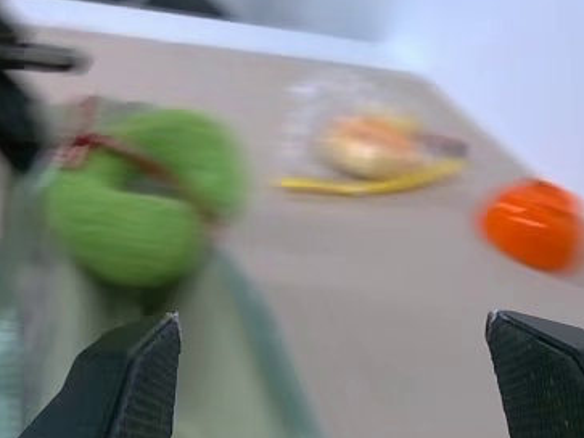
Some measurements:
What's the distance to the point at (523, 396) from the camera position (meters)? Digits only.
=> 0.091
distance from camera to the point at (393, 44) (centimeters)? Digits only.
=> 99.6
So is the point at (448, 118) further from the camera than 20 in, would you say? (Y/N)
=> Y.
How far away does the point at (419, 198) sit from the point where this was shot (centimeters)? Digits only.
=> 61.2
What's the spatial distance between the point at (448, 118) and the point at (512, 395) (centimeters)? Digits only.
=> 79.4
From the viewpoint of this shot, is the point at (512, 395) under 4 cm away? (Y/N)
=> N.
